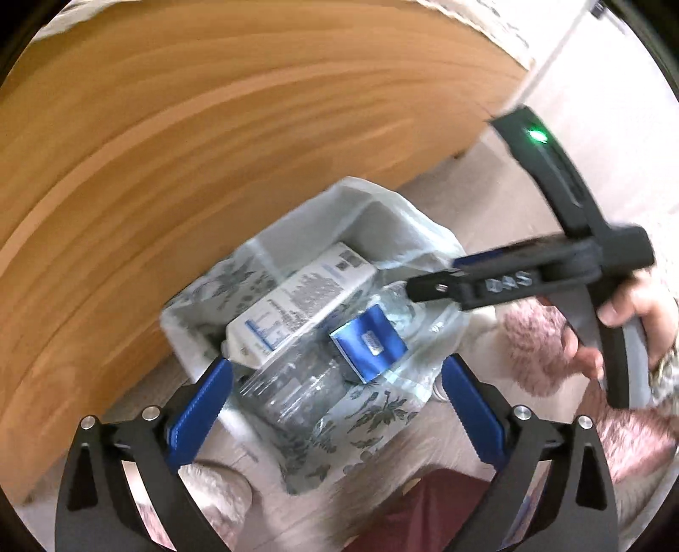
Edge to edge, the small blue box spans 2 inches.
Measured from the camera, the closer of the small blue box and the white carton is the small blue box.
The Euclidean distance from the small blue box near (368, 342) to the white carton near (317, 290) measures 4 inches.
